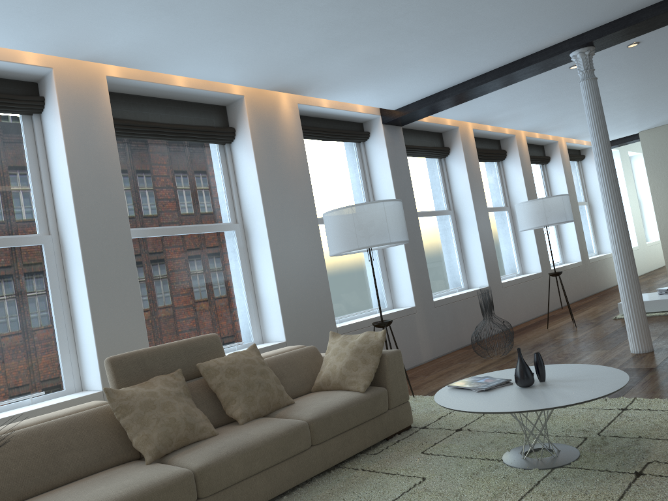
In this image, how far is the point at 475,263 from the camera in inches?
327

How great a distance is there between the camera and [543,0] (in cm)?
445

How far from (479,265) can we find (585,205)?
5.49 m

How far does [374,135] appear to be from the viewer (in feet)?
23.2

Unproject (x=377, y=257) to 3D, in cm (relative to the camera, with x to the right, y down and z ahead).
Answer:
(53, 8, 702)

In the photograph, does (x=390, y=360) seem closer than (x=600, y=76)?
Yes

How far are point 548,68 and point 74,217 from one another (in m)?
4.71

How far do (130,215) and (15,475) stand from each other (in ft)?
8.09

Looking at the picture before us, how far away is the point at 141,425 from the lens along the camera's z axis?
3.10m

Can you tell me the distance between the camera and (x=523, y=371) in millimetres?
3111

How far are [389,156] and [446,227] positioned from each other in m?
1.80

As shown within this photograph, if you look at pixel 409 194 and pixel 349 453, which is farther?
pixel 409 194

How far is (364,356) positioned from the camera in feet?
13.2

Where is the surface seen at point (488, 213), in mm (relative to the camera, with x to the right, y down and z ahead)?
(2275, -543, 8529)

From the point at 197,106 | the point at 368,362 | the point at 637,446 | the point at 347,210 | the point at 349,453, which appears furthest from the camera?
the point at 197,106

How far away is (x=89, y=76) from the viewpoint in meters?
4.34

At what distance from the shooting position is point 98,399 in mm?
4005

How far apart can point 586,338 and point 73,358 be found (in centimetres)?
533

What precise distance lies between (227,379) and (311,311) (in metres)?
2.05

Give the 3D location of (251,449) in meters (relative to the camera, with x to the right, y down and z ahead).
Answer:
(-0.44, 1.06, 3.09)

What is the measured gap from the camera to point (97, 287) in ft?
13.5

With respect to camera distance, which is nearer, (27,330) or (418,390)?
(27,330)

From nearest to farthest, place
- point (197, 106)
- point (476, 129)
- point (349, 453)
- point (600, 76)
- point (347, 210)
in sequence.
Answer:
point (349, 453), point (347, 210), point (197, 106), point (600, 76), point (476, 129)
